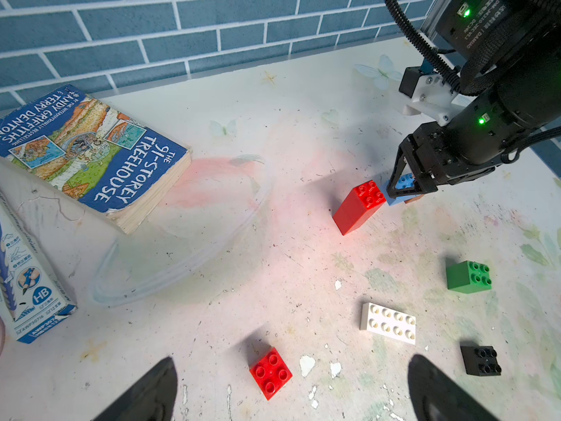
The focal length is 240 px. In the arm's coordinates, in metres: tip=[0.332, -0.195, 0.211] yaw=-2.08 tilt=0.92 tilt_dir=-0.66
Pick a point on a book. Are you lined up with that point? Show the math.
Book: pixel (67, 138)
Where the gripper would land if lowered straight down: (259, 348)
Error right in the image: about -0.253 m
Error up in the image: about 0.225 m
Image right, in the arm's axes = (cos(yaw), sin(yaw)) = (cos(-2.08), sin(-2.08)) = (-0.487, -0.873)
Image up, in the arm's axes = (-sin(yaw), cos(yaw)) = (0.873, -0.487)
Move = error right * image right + error up * image up = -0.253 * (-0.487, -0.873) + 0.225 * (0.873, -0.487) = (0.320, 0.111) m
Goal = tip + move = (0.332, -0.195) + (0.320, 0.111) = (0.652, -0.084) m
Distance to move = sqrt(0.320^2 + 0.111^2) = 0.339 m
Lined up (within 0.02 m)? 0.339 >= 0.02, so no
